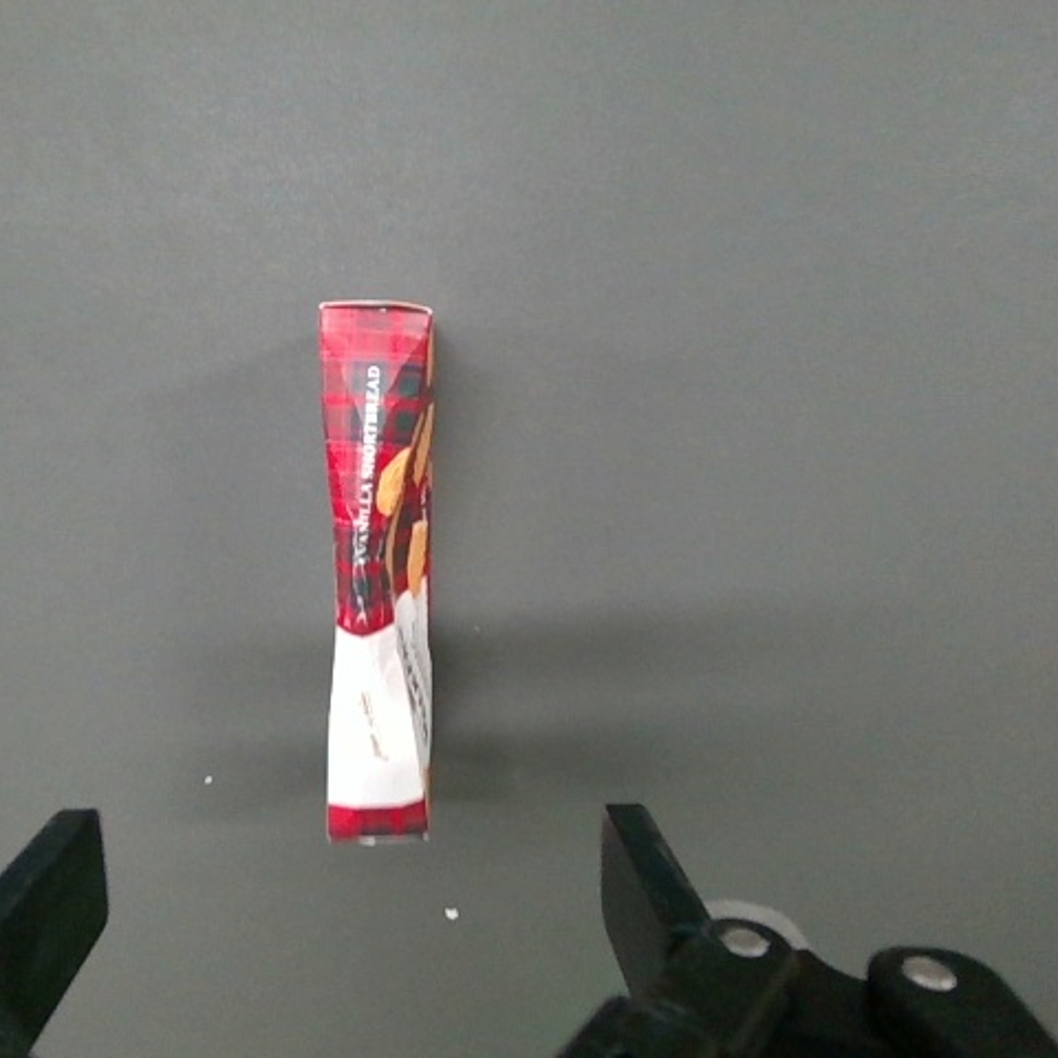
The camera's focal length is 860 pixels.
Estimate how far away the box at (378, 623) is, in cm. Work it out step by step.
Real size ~ 21.2 cm
Endpoints: (378, 303), (378, 840)
Size in pixels = 840 - 303 = 537 px
Depth = focal length * real size / size in pixels = 860 * 21.2 / 537 = 34.0 cm
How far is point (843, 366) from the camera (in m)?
0.413
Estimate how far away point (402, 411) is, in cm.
31.5
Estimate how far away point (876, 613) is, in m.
0.436
